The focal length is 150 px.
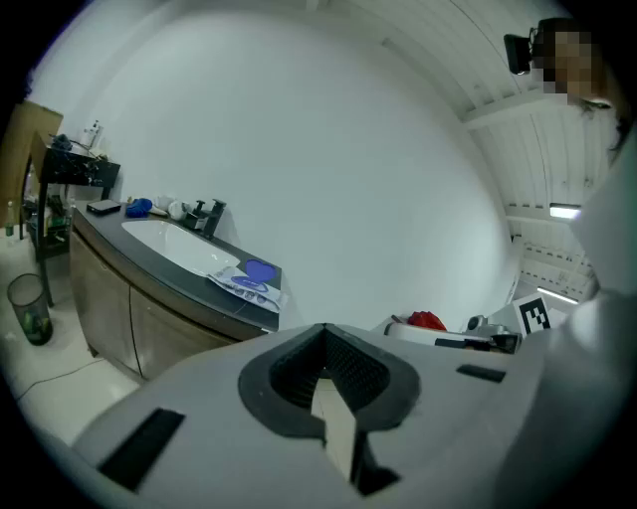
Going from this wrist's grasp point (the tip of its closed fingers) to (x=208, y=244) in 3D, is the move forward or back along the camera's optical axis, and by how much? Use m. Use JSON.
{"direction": "forward", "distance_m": 0.473}

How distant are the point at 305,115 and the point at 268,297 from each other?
89.7 cm

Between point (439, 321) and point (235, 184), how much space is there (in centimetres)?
179.6

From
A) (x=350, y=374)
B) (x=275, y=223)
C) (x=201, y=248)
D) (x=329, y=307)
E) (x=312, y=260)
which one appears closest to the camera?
(x=350, y=374)

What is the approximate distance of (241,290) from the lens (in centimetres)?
36.6

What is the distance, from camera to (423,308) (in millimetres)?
1209

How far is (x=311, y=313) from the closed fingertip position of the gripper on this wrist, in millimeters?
865

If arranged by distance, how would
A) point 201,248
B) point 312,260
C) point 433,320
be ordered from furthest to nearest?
point 433,320 → point 312,260 → point 201,248

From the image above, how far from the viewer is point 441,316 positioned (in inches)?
53.60

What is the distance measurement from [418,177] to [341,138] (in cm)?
60.1

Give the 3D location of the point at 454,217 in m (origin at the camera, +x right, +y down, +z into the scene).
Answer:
(1.192, -0.327, 1.054)

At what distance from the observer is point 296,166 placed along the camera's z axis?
0.69m

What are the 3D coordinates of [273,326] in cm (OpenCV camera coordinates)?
(-11.5, 17.9, 33.8)

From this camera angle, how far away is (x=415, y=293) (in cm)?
112.0

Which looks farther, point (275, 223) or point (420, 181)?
point (420, 181)

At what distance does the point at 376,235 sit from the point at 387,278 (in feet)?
1.10

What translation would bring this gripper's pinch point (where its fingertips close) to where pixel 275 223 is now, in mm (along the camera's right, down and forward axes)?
(-235, -209, 624)

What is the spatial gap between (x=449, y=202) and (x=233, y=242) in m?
1.60

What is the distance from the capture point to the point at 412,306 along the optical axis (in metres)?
1.15

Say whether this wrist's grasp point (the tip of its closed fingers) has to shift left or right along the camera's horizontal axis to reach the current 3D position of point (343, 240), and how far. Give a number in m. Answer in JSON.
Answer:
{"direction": "right", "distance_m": 0.127}

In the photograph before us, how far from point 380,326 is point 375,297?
31.2cm

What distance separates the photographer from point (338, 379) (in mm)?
84

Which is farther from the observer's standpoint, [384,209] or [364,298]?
[364,298]

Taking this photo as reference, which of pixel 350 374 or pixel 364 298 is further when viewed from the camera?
pixel 364 298

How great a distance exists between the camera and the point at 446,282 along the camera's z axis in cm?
122.3

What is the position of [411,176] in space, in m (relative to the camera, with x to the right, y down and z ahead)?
(0.619, -0.527, 0.861)

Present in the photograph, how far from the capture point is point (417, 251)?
101.2 cm
